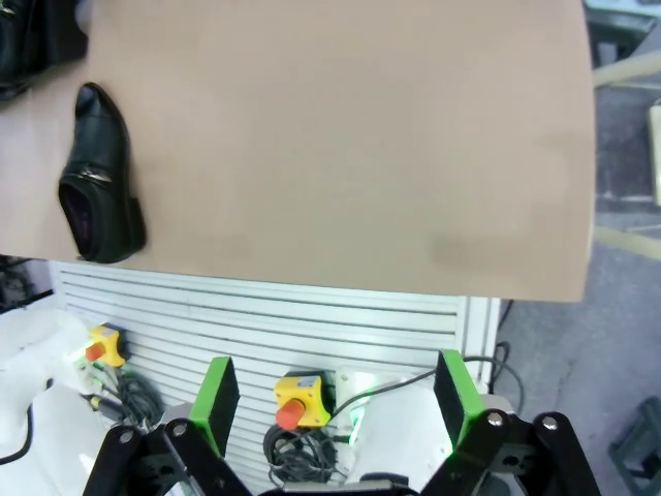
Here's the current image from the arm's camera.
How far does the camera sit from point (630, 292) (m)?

1.028

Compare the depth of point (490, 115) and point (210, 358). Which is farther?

point (210, 358)

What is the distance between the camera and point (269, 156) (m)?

0.399

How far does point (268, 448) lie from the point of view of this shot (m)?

0.659

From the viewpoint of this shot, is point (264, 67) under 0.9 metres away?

yes

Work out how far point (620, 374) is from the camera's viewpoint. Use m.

1.093

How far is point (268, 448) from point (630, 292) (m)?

1.268

